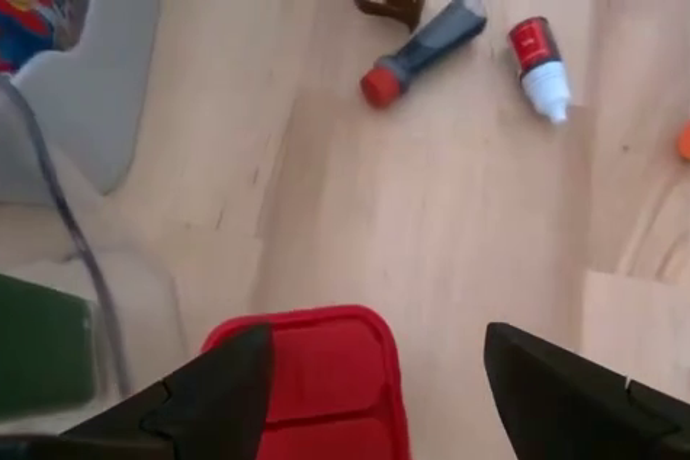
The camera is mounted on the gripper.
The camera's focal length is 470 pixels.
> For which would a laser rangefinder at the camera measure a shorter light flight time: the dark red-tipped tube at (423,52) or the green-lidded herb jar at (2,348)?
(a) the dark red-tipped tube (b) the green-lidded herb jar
(b) the green-lidded herb jar
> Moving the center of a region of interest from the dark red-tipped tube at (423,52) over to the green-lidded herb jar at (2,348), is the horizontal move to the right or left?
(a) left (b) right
(a) left
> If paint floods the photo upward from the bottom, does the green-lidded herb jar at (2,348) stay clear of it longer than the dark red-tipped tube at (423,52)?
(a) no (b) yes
(a) no
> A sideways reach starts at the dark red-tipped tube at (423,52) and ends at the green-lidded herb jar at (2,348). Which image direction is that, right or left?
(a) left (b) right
(a) left
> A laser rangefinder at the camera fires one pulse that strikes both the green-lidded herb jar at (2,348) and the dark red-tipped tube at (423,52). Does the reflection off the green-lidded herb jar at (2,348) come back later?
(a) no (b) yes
(a) no
